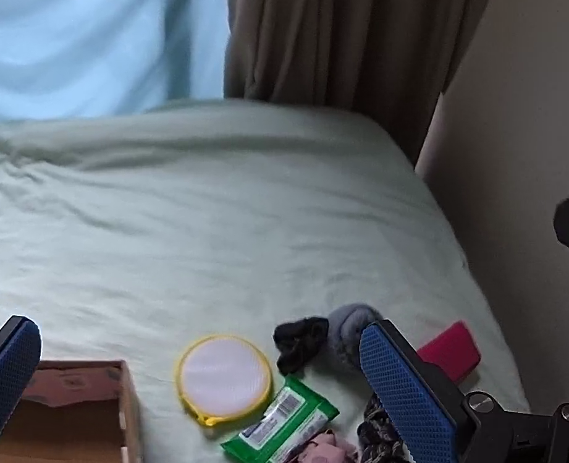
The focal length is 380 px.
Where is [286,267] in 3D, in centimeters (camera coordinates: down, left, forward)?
(5.1, -0.3, 54.9)

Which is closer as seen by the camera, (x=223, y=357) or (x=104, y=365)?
(x=104, y=365)

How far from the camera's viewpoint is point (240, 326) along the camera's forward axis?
472mm

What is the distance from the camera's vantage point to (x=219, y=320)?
1.547 feet

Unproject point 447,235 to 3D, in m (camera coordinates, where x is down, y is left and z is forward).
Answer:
(0.009, -0.300, 0.651)

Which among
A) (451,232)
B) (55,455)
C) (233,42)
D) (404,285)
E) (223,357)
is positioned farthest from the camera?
(233,42)

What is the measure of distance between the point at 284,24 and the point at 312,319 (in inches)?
22.21

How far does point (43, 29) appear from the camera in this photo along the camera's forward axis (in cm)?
72.1

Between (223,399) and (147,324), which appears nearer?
(223,399)

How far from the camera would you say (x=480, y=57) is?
28.13 inches

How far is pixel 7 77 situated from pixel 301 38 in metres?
0.790

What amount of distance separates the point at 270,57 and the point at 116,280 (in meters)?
0.538

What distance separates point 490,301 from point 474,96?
17.77 inches

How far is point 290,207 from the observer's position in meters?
0.631

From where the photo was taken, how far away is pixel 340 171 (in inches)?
27.73

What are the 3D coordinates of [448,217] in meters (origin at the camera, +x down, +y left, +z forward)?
(-0.031, -0.421, 0.906)

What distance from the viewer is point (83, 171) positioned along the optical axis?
60.4cm

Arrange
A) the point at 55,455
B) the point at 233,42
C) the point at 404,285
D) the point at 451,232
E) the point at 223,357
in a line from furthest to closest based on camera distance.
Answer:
the point at 233,42, the point at 451,232, the point at 404,285, the point at 223,357, the point at 55,455

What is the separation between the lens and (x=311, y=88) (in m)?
0.829

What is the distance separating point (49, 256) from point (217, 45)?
0.693 m

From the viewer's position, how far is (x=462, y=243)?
0.857 m

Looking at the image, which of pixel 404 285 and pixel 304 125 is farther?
pixel 304 125

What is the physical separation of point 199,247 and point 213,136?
241 millimetres
